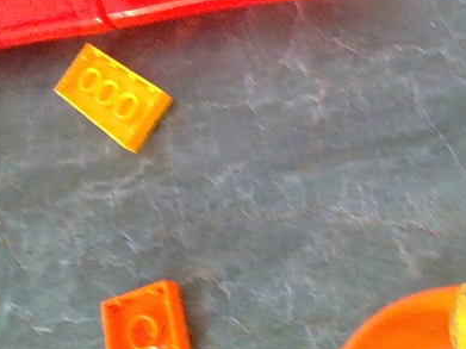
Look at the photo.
- fingers to the yellow lego at (109, 93) forward along the approach axis: 15.2cm
- forward reach from fingertips to the orange square brick at (143, 319): 6.4cm
- the yellow lego at (109, 93) lateral offset from the jaws: left 5.5cm
- the orange square brick at (143, 319) left/right from fingers: left 2.9cm
